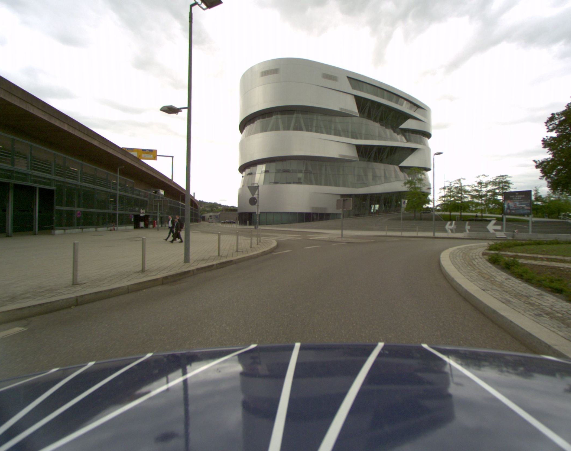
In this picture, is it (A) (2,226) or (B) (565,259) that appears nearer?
(B) (565,259)

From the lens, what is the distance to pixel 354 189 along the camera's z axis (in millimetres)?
73424

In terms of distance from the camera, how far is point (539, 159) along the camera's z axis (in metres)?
37.0

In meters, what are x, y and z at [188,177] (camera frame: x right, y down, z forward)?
(-3.02, -1.53, 7.95)

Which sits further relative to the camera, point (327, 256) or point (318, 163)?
point (318, 163)

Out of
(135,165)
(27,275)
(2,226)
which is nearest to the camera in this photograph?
(27,275)

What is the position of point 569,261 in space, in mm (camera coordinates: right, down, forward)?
(9040, 1134, 7350)

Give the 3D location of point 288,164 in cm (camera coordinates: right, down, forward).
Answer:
(115, -1722, 6952)

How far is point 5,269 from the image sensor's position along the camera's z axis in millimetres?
8202

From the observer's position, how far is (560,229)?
41756 millimetres

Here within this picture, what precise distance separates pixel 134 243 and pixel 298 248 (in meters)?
11.5

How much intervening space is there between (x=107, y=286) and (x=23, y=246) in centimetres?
1384

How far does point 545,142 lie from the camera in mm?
35558

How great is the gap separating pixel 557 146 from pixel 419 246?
38.8 meters

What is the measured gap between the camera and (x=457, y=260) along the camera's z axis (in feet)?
26.2

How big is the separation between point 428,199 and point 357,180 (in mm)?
23164

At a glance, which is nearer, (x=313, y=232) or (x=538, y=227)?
(x=313, y=232)

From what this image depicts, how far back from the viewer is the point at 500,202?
5196 cm

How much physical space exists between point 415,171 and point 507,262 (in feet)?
192

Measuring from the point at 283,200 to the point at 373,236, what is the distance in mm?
47239

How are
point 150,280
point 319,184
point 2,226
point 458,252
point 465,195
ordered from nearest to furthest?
point 150,280 → point 458,252 → point 2,226 → point 465,195 → point 319,184

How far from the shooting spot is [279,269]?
331 inches

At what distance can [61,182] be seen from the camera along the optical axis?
2328 cm
